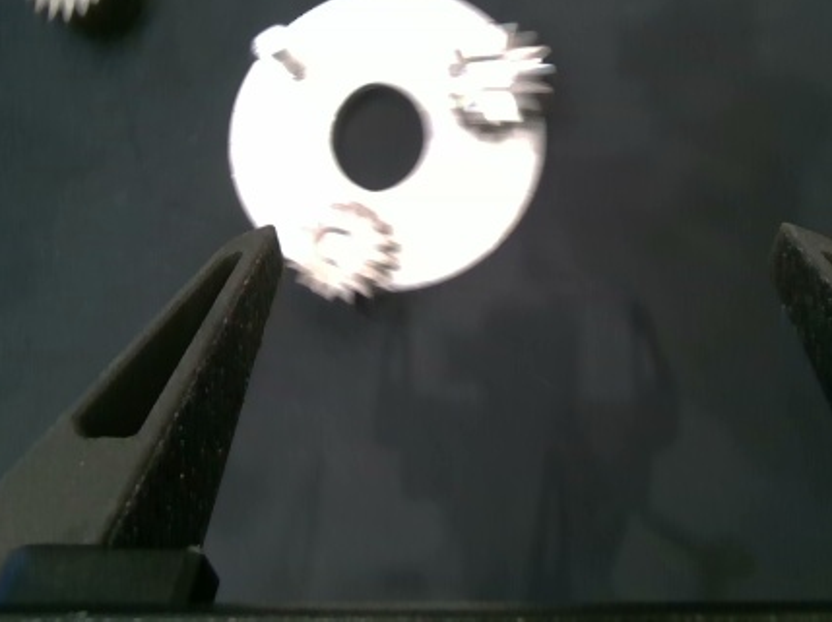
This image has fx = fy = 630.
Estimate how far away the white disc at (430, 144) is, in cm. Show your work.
Real size ≈ 14.6 cm
Endpoints: (241, 89), (537, 176)
Size in the image = sqrt((537 - 241)^2 + (176 - 89)^2) = 309 px
Depth = focal length * real size / size in the image = 630 * 14.6 / 309 = 29.8 cm
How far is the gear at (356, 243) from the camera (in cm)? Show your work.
Real size ≈ 4.2 cm
Endpoints: (324, 295), (375, 216)
Size in the image = sqrt((375 - 324)^2 + (295 - 216)^2) = 94 px
Depth = focal length * real size / size in the image = 630 * 4.2 / 94 = 28.1 cm
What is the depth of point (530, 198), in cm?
29.1
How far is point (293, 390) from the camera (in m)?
0.295
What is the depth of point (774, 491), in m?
0.276
